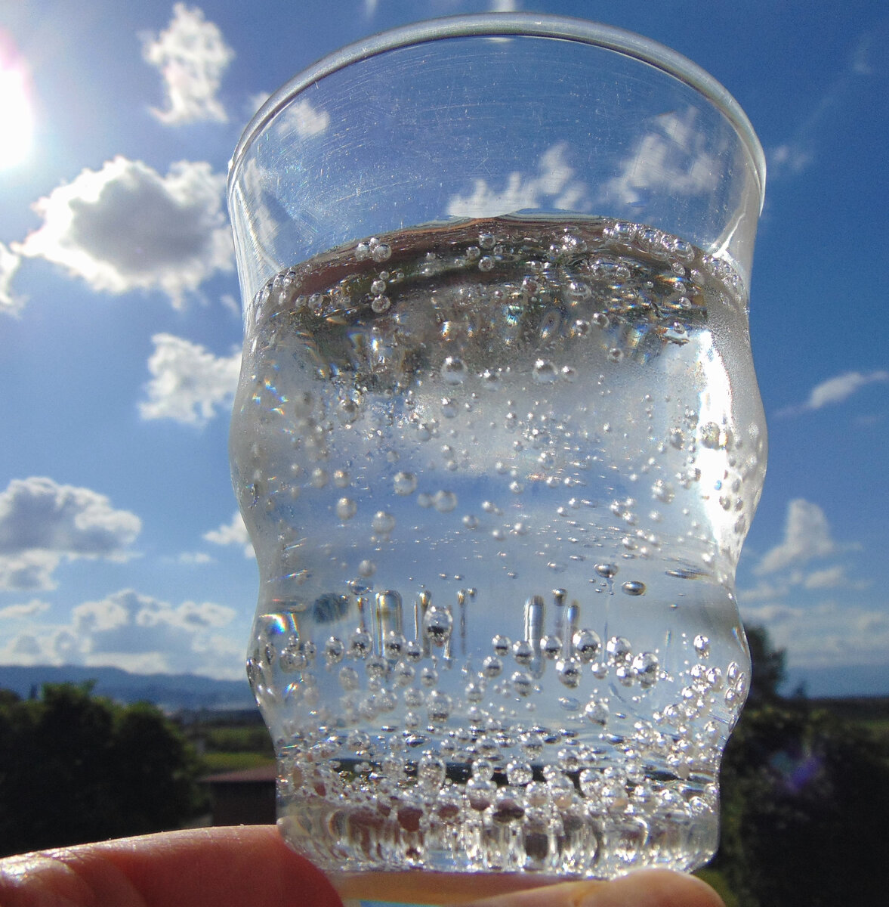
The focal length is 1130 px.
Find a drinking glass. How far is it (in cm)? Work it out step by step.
Location: (495, 452)
Edges: (495, 883), (502, 20)
Span in pixels = sqrt((502 - 495)^2 + (883 - 20)^2) = 863 px
Real span ≈ 9.5 cm
Distance = focal length * real span / span in pixels = 1130 * 9.5 / 863 = 12.4 cm
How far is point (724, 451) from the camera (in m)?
0.129
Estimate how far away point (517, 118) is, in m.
0.125
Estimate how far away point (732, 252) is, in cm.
14.1
